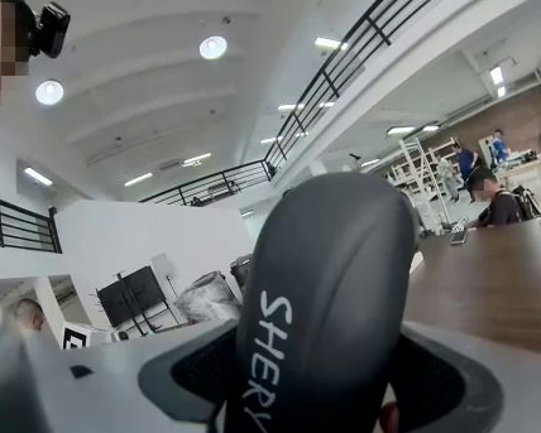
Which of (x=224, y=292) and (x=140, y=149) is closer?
(x=224, y=292)

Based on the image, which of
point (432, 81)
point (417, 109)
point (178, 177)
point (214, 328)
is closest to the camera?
point (214, 328)

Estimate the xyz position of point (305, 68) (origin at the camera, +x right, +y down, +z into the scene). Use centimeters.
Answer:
(76.8, -407.7, 454.3)

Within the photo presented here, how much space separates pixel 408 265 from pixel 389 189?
0.135 ft

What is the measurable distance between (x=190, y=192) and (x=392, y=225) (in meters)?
6.400

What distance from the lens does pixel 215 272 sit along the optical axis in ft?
8.983

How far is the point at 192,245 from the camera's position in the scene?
12.556 ft

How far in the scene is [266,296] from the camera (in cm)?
9.0

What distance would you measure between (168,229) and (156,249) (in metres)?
0.456

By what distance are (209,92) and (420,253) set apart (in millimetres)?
6057

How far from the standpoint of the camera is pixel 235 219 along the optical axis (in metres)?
4.309

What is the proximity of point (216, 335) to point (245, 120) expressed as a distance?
22.582 ft

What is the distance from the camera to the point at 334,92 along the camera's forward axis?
3105mm

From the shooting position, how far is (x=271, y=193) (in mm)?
6092

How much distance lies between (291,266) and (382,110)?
414.7cm

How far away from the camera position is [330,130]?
3.286 metres

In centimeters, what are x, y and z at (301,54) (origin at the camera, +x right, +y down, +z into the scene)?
(59.1, -417.1, 413.0)

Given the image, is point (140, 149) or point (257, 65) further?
point (140, 149)

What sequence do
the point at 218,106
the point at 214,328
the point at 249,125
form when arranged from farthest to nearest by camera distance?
the point at 249,125 > the point at 218,106 > the point at 214,328

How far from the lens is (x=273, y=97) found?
5410mm

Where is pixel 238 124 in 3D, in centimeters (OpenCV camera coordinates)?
(-114.0, -306.1, 622.4)

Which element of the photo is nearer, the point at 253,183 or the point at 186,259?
the point at 186,259

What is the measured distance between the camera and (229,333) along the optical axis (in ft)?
0.322
